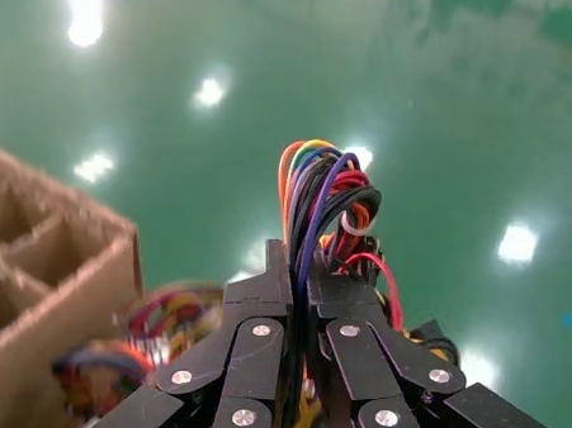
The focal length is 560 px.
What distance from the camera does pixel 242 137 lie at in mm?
1244

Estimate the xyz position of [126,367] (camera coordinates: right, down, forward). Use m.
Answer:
(-0.133, 0.129, 0.447)

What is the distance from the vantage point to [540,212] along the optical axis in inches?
51.21

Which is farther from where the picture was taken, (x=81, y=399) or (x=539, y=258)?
(x=539, y=258)

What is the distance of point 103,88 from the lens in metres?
1.260

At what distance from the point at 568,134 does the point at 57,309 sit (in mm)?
1540

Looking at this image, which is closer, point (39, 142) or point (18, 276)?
point (18, 276)

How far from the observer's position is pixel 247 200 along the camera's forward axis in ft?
3.578

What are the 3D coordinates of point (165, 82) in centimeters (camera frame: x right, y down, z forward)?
(-29.0, -31.2, 133.5)

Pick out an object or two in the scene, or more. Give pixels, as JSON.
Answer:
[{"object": "wires", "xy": [321, 196]}]

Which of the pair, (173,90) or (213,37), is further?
(213,37)

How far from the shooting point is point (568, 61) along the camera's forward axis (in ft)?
6.681

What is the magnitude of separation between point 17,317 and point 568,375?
2.907 ft

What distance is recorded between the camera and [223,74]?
142.2cm

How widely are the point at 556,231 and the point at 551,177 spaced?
21.2 centimetres

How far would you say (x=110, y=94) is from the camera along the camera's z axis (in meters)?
1.250

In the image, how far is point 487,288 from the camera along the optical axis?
107.2 centimetres

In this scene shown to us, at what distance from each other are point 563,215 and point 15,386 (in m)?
1.229
